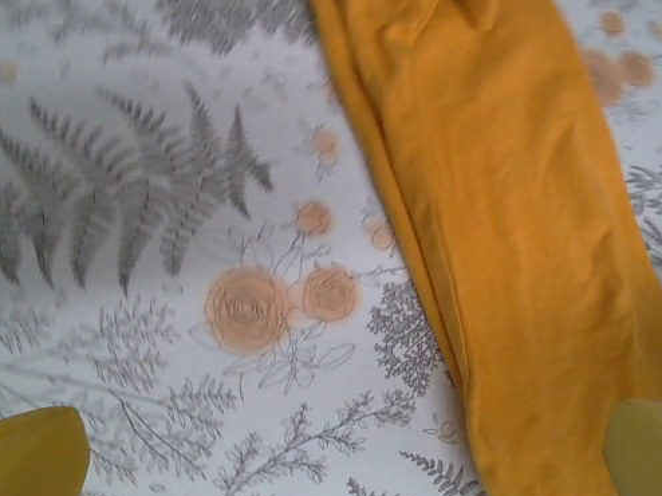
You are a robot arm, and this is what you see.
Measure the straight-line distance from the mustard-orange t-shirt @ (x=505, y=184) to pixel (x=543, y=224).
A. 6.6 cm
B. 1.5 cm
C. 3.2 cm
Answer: C
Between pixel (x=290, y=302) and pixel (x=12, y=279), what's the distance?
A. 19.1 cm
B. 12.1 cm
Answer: B
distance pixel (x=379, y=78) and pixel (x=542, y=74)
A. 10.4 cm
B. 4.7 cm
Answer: A
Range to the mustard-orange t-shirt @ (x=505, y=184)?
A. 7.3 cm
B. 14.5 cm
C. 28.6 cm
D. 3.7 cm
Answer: C
